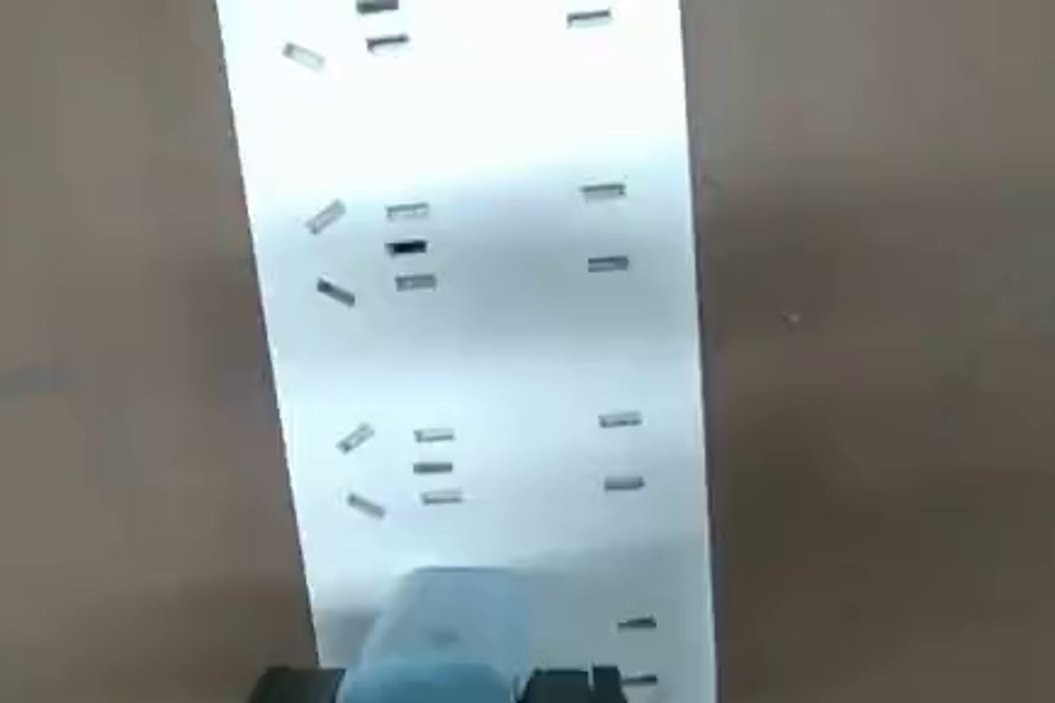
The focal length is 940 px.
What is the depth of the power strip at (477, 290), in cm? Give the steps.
True size ≈ 8.1 cm
Endpoints: (260, 304), (697, 277)
Size in the image = √((697 − 260)² + (304 − 277)²) = 438 px
Distance from the camera = focal length × true size / size in the image = 940 × 8.1 / 438 = 17.4 cm
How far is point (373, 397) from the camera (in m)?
0.178
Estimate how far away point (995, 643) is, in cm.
20.6
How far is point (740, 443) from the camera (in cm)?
19.8
